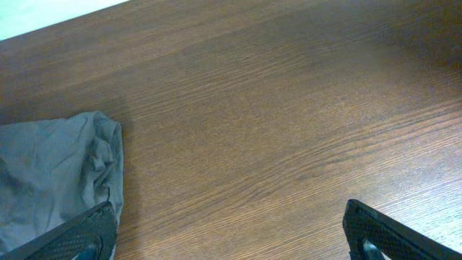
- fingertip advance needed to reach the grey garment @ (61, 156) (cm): 18
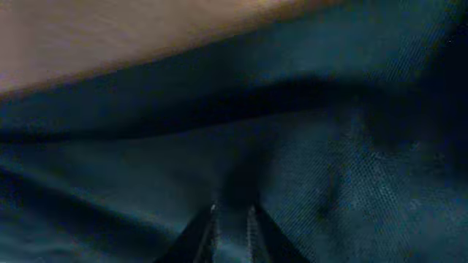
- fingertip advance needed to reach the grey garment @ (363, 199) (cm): 1
